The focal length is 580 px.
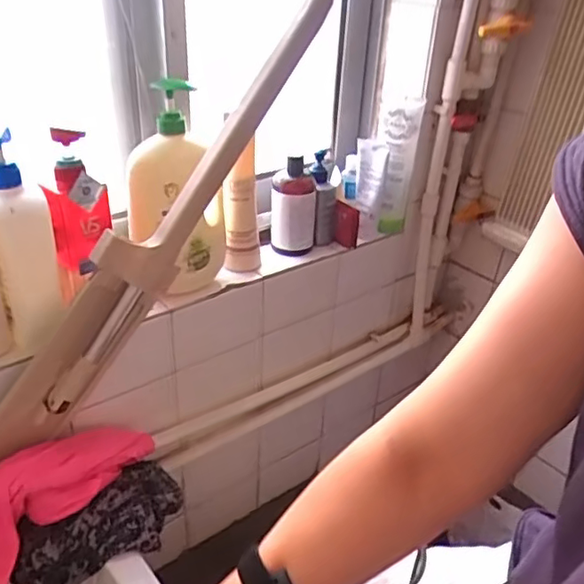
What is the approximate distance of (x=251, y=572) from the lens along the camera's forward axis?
1.390ft

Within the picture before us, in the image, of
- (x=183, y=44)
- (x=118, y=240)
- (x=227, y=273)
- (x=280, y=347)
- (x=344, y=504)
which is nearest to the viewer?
(x=344, y=504)

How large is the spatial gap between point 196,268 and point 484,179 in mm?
532

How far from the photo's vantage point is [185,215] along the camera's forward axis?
2.081ft

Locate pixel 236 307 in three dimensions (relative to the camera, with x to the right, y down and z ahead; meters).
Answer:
(-0.078, 0.022, 0.823)

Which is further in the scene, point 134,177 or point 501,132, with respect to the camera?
point 501,132

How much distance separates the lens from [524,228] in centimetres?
92.5

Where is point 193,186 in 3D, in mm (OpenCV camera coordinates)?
(-105, -113, 627)

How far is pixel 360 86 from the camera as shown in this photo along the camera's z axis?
955 mm

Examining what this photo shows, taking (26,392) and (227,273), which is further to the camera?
(227,273)

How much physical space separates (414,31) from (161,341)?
0.56 meters

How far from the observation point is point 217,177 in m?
0.64

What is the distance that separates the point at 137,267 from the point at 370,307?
0.48m

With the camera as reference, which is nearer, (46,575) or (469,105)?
(46,575)

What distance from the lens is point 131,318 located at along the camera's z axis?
673mm

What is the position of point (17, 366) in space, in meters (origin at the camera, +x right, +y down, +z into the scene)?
(-0.303, 0.082, 0.645)

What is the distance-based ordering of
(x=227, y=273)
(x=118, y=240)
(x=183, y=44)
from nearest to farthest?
(x=118, y=240)
(x=183, y=44)
(x=227, y=273)

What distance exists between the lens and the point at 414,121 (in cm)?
86.8

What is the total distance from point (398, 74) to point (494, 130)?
0.20 meters

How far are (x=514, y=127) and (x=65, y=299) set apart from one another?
739 mm

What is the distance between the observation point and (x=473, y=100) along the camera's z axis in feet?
2.92

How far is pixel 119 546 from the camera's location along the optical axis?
26.56 inches

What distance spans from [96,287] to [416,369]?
2.472 ft
